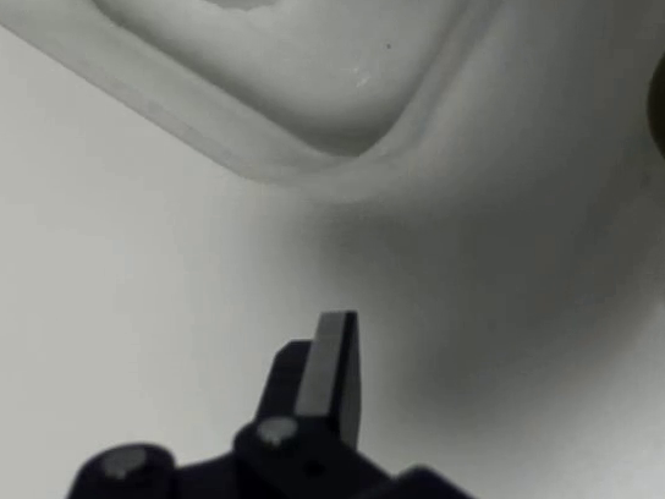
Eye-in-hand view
Q1. depth from camera for point (164, 10)
A1. 22.4 centimeters

Q2. Depth ordering question: point (187, 429) in front of point (139, 497) relative to the camera? True or false?
A2. false

Q3. What's the distance to point (120, 89) from the camera position?
A3. 22.6 centimeters

Q4. Depth of point (597, 447) from the viewer?
A4. 20.5 centimeters

Q5. Estimate the distance between the camera and point (117, 43).
A5. 22.7 centimeters

Q6. Along the viewing direction, how far away is point (360, 241)?
A6. 21.7 centimeters

